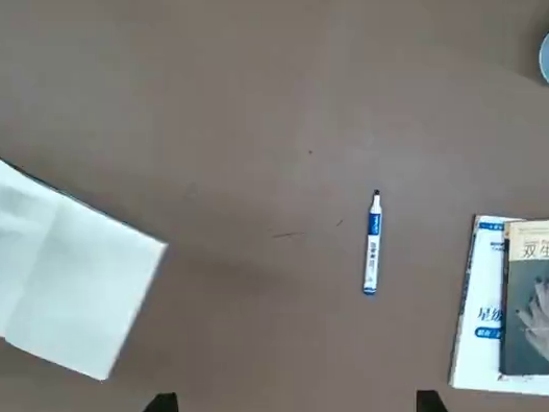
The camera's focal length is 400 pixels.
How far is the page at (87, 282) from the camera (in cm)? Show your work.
True size ≈ 20.8 cm
Edge pixels: (54, 361), (115, 220)
Size in the image = √((115 − 54)² + (361 − 220)²) = 154 px
Depth = focal length × true size / size in the image = 400 × 20.8 / 154 = 54.0 cm
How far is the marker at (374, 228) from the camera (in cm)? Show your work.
True size ≈ 13.7 cm
Edge pixels: (369, 294), (377, 190)
Size in the image = √((377 − 369)² + (294 − 190)²) = 104 px
Depth = focal length × true size / size in the image = 400 × 13.7 / 104 = 52.7 cm
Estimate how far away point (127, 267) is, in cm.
51.9
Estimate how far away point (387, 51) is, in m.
0.500
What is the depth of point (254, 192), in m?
0.520
